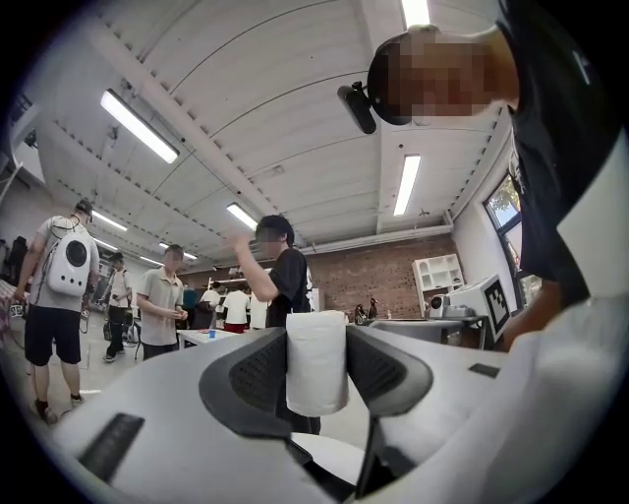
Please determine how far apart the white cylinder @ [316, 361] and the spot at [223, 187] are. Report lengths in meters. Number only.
2.88
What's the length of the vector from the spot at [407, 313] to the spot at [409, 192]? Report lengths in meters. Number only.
2.47
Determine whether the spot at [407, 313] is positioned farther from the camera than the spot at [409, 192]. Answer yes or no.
Yes.
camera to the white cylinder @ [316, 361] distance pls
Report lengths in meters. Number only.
0.09
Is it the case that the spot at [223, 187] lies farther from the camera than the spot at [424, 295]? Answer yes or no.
No.
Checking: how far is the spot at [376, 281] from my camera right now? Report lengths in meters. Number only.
3.31
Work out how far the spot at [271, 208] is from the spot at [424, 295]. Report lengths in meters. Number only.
3.62
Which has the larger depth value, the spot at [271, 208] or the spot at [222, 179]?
spot at [271, 208]
